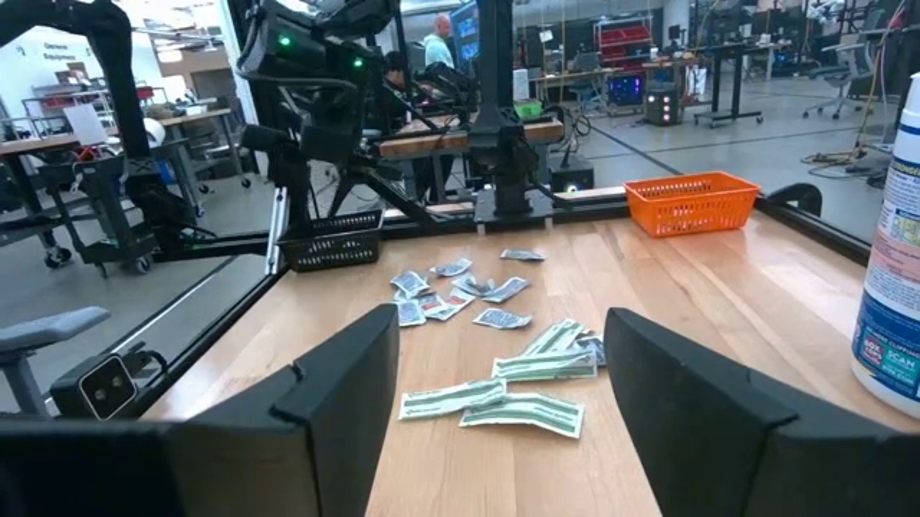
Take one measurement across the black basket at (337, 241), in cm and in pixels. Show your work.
Real size ≈ 14.3 cm
Edge pixels: (281, 249), (379, 235)
Apparent size = √((379 − 281)² + (249 − 235)²) = 99 px
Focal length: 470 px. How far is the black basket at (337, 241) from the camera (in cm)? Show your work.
Depth = focal length × real size ÷ apparent size = 470 × 14.3 ÷ 99 = 67.9 cm
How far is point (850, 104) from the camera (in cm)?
394.4
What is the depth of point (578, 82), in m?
4.428
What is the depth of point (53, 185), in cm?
272.7
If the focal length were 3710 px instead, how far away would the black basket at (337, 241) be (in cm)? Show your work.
Depth = focal length × real size ÷ apparent size = 3710 × 14.3 ÷ 99 = 535.9 cm
